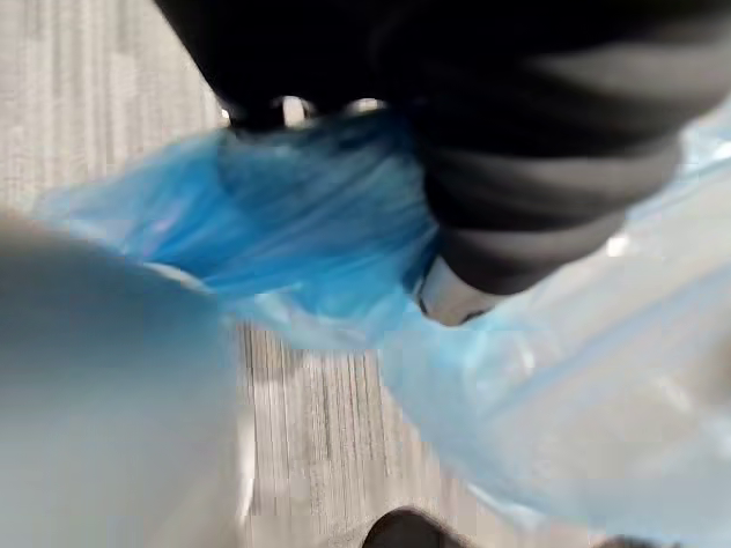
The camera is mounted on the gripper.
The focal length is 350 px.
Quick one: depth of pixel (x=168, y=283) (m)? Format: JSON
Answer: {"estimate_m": 0.15}
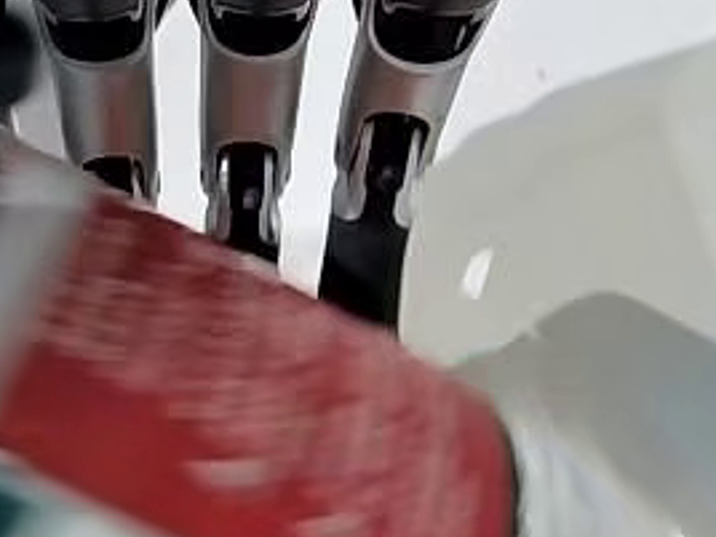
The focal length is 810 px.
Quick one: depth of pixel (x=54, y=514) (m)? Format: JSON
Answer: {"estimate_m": 0.06}
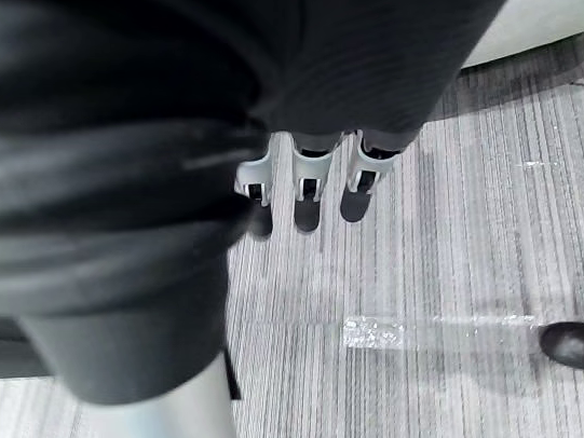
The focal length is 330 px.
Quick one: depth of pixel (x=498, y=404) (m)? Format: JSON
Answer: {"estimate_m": 0.45}
